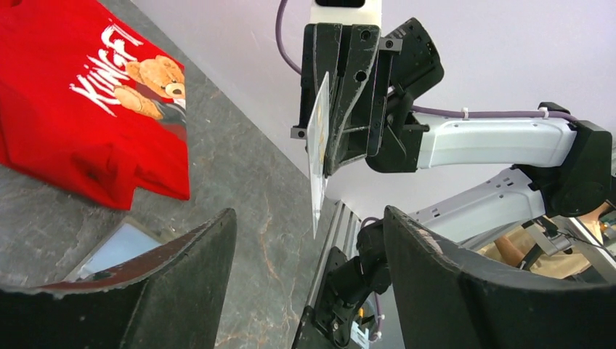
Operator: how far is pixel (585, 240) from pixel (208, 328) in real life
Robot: 40.3 in
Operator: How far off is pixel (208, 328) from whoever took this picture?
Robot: 4.2 in
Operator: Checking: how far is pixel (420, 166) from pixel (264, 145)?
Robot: 16.3 in
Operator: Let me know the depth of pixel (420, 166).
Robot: 14.8 in
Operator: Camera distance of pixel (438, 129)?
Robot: 14.2 in
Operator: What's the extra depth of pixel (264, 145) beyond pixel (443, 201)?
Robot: 8.9 in
